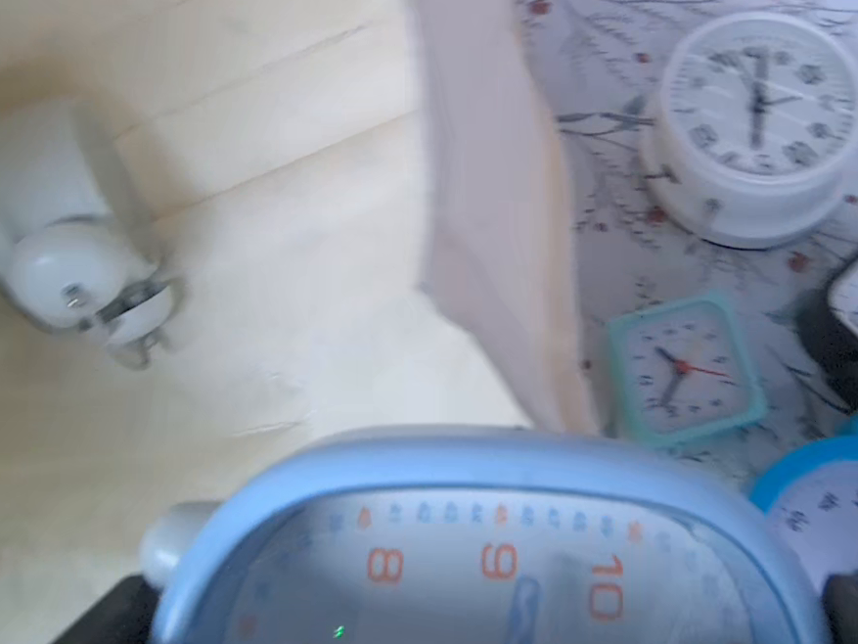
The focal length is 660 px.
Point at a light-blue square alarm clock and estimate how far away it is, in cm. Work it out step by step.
Position in the image: (690, 393)
Opposite edges: (616, 392), (747, 350)
Size in the image = sqrt((747 - 616)^2 + (392 - 350)^2) = 138 px
Real size: about 6.5 cm
Distance = focal length * real size / size in the image = 660 * 6.5 / 138 = 31.1 cm
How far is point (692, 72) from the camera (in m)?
0.351
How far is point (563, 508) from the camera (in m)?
0.095
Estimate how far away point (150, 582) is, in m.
0.092
